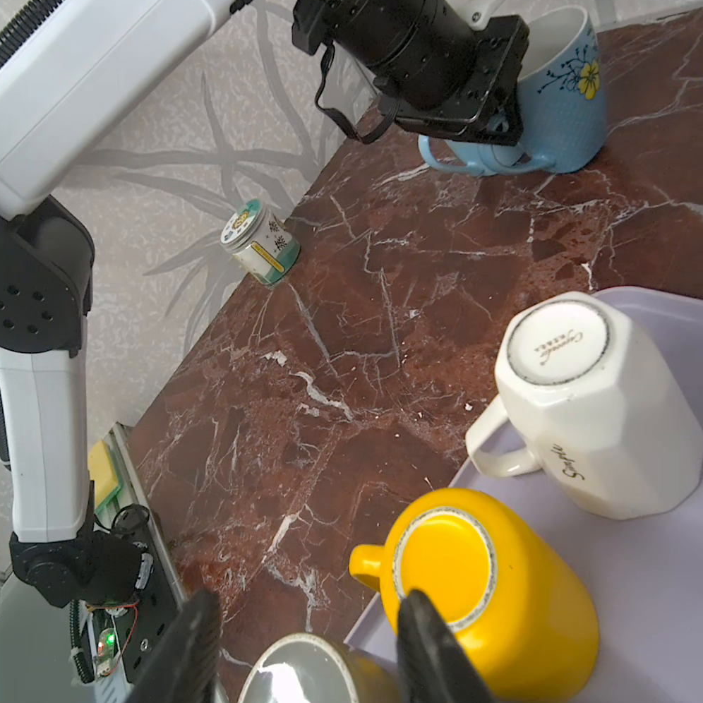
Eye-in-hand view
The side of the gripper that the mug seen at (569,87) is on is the right.
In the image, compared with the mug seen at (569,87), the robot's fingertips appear lower.
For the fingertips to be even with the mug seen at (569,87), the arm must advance 13.4 in.
